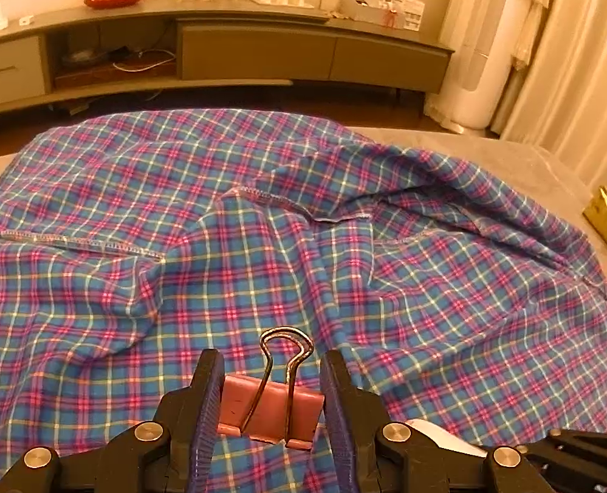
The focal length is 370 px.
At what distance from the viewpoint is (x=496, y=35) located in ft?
4.38

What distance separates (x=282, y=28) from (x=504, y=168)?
40.13 inches

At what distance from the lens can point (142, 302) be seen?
19.3 cm

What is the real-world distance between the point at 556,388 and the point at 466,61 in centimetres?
168.3

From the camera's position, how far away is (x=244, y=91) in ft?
4.80

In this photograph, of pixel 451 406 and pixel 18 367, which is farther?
pixel 451 406

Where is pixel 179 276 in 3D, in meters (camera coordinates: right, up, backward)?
(-0.073, -0.017, -0.214)

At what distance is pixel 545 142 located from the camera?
156.7 cm

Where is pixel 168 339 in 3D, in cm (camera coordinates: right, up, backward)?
(-7.8, -5.4, -20.3)

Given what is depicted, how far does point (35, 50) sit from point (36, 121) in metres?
0.40

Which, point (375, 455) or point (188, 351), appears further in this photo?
point (188, 351)

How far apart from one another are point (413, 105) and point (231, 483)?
6.389 ft

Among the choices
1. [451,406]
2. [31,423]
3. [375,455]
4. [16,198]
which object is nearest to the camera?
[375,455]

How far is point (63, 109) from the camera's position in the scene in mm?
1252

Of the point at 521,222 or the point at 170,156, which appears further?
the point at 521,222

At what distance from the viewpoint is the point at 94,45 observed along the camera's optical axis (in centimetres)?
121.0

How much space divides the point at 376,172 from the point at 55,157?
0.29 meters

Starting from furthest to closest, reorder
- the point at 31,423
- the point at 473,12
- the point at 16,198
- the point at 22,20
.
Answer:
the point at 473,12 > the point at 22,20 > the point at 16,198 > the point at 31,423

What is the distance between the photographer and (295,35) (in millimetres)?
1200

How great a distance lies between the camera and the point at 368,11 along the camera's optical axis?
1.42m

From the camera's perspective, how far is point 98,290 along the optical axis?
7.72 inches

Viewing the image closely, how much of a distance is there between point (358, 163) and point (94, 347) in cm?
22.7

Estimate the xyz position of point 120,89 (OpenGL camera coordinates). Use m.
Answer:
(-0.636, 0.568, -1.135)
